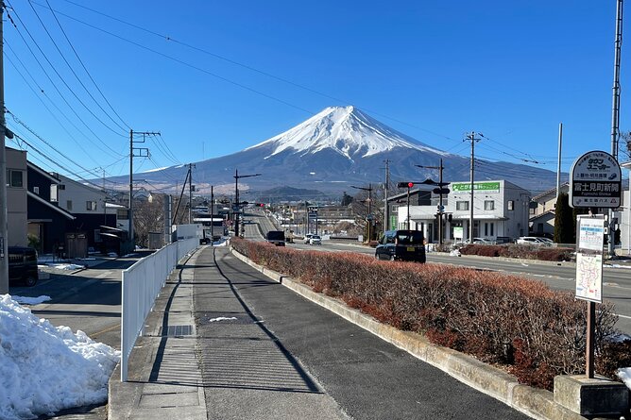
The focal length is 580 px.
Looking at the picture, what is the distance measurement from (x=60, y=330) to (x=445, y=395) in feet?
18.6

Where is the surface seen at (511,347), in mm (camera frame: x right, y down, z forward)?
(2229, 1569, 6633)

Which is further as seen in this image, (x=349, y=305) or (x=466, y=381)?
(x=349, y=305)

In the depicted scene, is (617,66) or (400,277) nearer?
(400,277)

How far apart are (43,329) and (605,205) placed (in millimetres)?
6924

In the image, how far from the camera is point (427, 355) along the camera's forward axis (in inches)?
310

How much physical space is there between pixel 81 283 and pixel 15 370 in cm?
2290

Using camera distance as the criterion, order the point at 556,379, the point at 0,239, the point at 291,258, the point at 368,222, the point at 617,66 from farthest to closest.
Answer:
the point at 368,222 > the point at 617,66 > the point at 291,258 > the point at 0,239 > the point at 556,379

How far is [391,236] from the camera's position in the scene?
2864cm

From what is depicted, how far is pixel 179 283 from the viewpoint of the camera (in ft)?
72.7

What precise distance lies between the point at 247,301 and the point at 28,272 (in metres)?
15.7

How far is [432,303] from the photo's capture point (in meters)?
8.59

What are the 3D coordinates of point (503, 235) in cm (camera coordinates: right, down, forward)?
(2427, 329, 7514)

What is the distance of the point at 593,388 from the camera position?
4989 millimetres

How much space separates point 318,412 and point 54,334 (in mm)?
4194

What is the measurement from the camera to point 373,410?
6038 mm

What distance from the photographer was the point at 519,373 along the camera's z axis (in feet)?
20.0

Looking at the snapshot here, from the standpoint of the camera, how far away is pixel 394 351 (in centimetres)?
860

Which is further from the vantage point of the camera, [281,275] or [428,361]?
[281,275]

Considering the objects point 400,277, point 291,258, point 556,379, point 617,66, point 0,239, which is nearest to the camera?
point 556,379

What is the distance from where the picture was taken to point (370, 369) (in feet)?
25.1

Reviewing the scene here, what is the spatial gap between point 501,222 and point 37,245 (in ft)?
178

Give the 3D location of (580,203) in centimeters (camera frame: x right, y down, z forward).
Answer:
(257, -6, 565)
